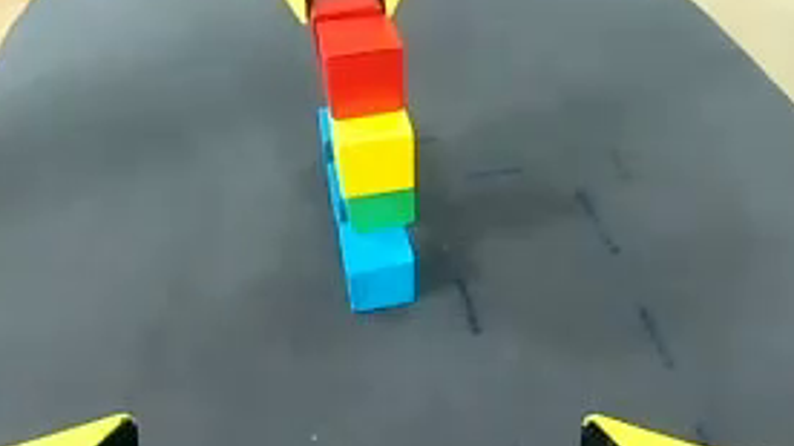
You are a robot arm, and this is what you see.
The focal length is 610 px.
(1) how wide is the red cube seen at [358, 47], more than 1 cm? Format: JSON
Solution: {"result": true}
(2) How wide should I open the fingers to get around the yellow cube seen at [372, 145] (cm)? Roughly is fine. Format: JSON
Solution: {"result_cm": 3}
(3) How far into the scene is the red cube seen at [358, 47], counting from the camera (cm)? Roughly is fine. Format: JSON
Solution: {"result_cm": 22}
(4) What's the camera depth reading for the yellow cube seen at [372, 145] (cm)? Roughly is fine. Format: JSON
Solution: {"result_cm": 23}
